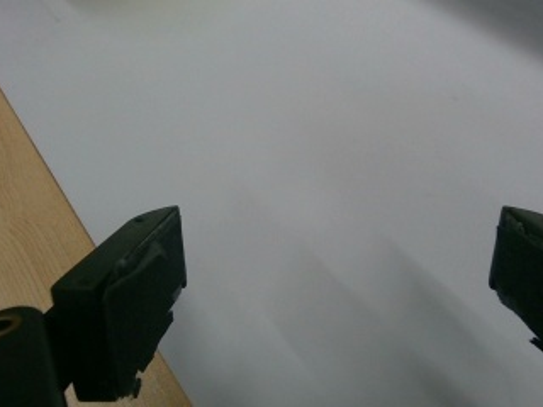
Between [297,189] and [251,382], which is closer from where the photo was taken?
[251,382]

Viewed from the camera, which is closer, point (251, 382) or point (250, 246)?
point (251, 382)

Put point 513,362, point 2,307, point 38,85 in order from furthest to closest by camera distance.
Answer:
point 38,85
point 2,307
point 513,362

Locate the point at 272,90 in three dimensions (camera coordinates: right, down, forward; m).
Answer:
(0.001, -0.054, 0.178)

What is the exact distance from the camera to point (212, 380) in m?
0.125

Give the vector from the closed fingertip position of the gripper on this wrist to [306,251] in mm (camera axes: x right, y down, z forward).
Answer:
(-6, 12, 28)

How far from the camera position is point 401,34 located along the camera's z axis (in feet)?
0.595

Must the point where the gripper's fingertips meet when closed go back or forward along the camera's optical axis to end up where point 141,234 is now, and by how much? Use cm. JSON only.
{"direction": "back", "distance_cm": 3.1}

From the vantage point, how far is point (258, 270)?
0.139m

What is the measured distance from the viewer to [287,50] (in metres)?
0.188

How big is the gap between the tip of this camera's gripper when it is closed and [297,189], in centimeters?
4.3

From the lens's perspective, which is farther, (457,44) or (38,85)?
(38,85)

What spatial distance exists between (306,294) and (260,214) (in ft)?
0.122

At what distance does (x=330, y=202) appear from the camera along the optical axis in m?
0.146

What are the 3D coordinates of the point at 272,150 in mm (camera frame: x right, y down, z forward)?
(1, -23, 162)

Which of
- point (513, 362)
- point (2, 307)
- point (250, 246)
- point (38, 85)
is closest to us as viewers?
point (513, 362)

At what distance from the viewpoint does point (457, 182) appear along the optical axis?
5.57 inches

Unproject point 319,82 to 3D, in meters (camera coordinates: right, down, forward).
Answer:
(0.023, -0.058, 0.175)

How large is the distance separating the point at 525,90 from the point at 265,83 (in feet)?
0.392

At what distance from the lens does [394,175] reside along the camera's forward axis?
14.7 centimetres

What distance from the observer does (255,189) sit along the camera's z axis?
15.5 centimetres

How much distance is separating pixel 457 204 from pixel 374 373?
70mm

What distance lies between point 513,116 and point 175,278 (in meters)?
0.152

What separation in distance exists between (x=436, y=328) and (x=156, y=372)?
0.103 m

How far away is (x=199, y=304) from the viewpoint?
0.137 meters

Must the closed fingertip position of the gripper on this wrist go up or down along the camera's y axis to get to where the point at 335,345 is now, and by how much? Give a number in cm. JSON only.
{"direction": "down", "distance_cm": 4.1}

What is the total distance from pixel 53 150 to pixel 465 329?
0.190 meters
